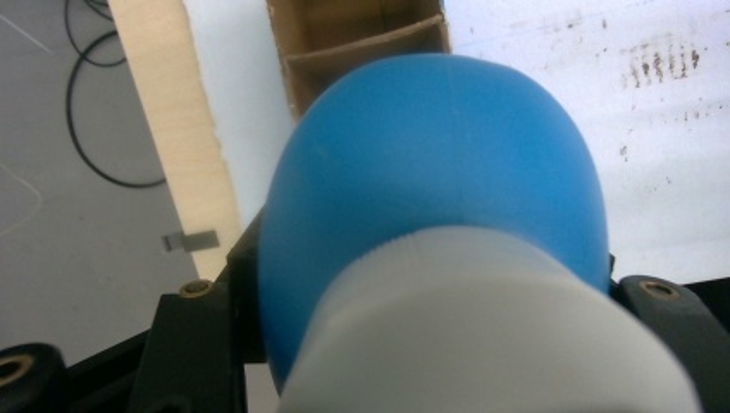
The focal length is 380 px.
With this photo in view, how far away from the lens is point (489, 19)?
35.9 centimetres

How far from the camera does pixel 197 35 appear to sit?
1.250 feet

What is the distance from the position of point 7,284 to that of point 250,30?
1.41 metres

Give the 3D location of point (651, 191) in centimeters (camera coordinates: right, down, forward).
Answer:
(30.1, -1.6, 38.9)

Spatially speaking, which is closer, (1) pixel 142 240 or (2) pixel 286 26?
(2) pixel 286 26

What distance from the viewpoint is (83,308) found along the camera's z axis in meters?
1.22

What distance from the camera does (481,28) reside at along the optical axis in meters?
0.36

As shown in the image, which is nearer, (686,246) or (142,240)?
(686,246)

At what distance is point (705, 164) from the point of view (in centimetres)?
38.0

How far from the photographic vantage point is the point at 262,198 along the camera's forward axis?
41.9cm

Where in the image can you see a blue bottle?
(431,164)

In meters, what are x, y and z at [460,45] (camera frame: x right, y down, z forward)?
(0.093, -0.158, 0.365)

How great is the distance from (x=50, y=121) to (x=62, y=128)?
3.7 cm

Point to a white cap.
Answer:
(489, 336)

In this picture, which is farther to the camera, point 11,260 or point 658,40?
point 11,260

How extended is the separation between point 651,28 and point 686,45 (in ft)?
0.12

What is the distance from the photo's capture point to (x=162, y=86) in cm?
40.4

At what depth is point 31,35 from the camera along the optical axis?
3.326 ft

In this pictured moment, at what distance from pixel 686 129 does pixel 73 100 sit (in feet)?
4.46
